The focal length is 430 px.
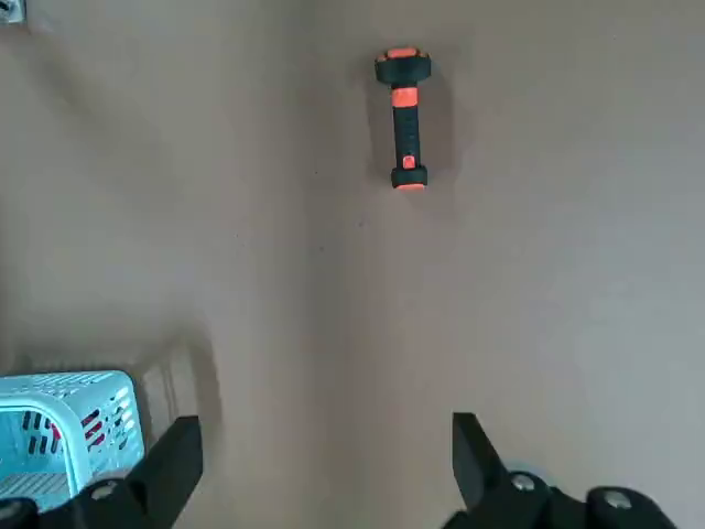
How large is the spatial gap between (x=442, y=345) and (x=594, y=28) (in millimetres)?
479

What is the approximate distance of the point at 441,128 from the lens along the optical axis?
1.957ft

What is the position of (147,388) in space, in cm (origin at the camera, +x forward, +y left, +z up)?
(72.5, 35.4, -20.9)

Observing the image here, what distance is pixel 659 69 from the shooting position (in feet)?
1.816

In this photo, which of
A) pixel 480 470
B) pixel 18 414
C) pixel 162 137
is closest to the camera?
pixel 480 470

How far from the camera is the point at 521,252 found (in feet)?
2.016

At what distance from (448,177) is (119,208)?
51.3 centimetres

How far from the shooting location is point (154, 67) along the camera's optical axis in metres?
0.629

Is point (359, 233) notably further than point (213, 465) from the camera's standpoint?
No

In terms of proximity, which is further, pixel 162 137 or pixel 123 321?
pixel 123 321

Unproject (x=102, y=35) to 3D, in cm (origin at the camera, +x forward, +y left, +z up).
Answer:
(63.0, 37.3, 34.3)

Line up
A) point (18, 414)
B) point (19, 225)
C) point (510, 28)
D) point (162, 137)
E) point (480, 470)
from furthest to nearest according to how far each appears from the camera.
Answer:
1. point (18, 414)
2. point (19, 225)
3. point (162, 137)
4. point (510, 28)
5. point (480, 470)

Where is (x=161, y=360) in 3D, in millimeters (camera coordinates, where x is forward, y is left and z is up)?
(713, 323, -159)

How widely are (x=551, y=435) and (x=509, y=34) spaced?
23.17 inches

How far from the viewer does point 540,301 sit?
0.624 metres

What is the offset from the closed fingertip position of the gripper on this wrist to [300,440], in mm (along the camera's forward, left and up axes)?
(552, 81, -235)

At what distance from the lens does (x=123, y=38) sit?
0.626 meters

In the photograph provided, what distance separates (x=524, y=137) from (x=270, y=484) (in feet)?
2.250

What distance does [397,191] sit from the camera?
0.619 meters

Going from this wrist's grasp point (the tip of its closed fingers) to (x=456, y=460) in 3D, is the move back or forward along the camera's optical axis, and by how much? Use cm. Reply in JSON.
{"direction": "back", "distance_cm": 2.7}

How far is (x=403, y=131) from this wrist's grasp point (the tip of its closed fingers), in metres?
0.442

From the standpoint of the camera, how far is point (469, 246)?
2.038 ft

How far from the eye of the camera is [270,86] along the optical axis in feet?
2.014

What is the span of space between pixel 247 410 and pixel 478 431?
657 millimetres

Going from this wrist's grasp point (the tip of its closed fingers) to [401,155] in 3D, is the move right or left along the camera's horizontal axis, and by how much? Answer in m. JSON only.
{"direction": "right", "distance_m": 0.069}

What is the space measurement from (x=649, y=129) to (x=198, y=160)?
2.091ft

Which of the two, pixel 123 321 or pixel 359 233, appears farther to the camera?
pixel 123 321
